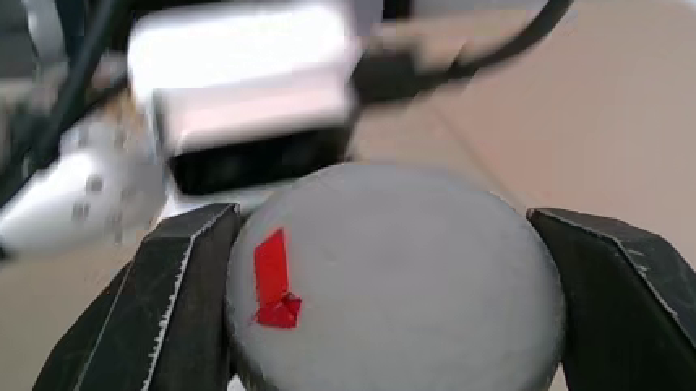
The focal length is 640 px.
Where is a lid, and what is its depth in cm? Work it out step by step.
Location: (393, 313)
Edge pixels: (227, 318), (565, 318)
Size in the image = 565 - 227 = 338 px
Physical size: about 4.5 cm
Depth = focal length * physical size / size in the image = 640 * 4.5 / 338 = 8.5 cm
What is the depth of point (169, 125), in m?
0.131
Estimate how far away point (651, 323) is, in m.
0.068
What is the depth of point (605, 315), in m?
0.078
